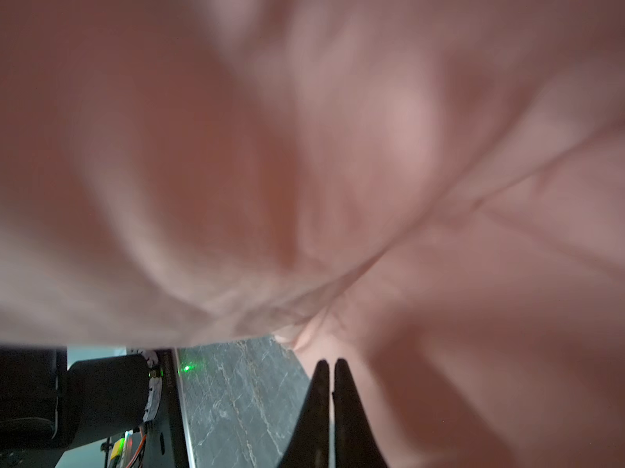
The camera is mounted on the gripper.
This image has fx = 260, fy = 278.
point (x=331, y=448) distance from point (x=112, y=451) (centimetres): 27.1
point (x=272, y=399) distance from point (x=165, y=413) (centimetres): 12.3
point (x=365, y=369) distance from point (x=133, y=407) (centimetres): 22.5
point (x=610, y=224)-to-point (x=331, y=448) depth gap (centimetres): 3.9
farther of point (x=133, y=407) and point (x=272, y=399): point (x=133, y=407)
